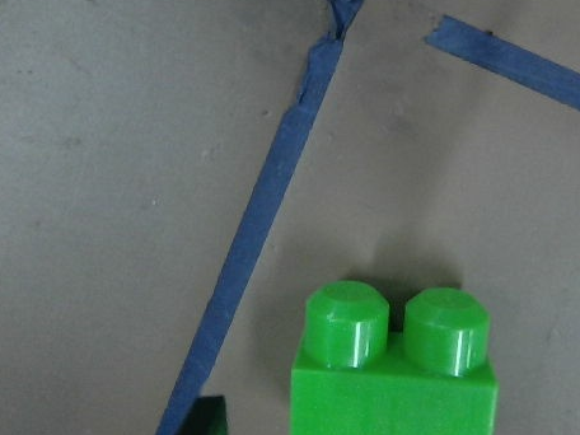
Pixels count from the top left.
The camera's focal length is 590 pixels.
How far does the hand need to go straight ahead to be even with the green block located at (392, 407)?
2.0 centimetres.
